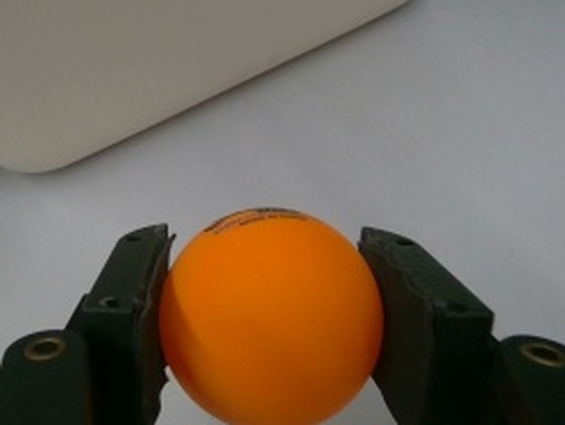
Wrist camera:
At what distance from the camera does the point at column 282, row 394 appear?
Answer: about 2.6 in
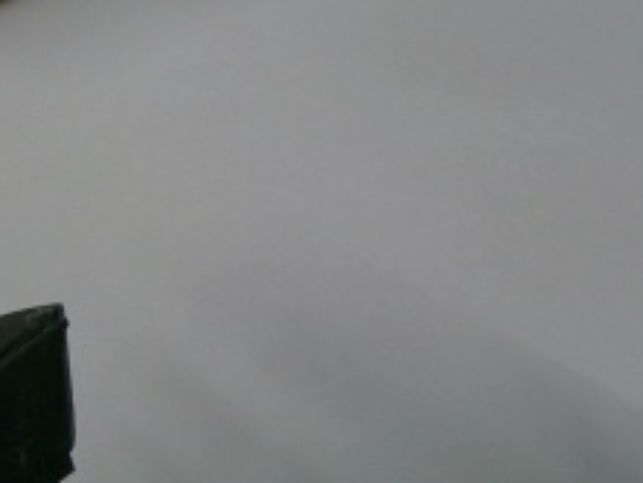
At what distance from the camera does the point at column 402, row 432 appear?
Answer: about 5.8 in
